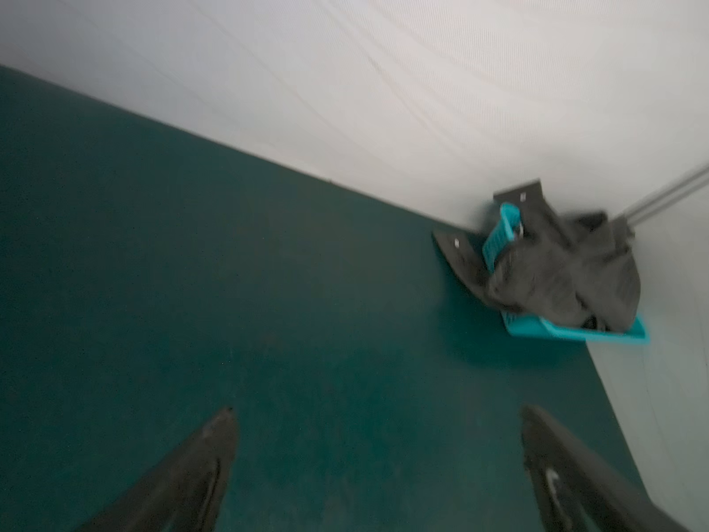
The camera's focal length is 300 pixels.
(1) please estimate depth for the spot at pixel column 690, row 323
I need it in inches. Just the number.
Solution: 20.3
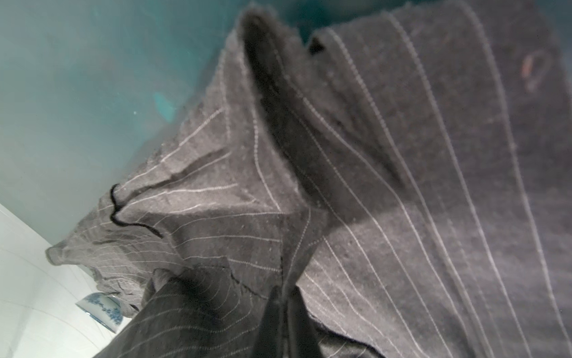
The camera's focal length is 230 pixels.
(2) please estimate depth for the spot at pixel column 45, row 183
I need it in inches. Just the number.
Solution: 10.6
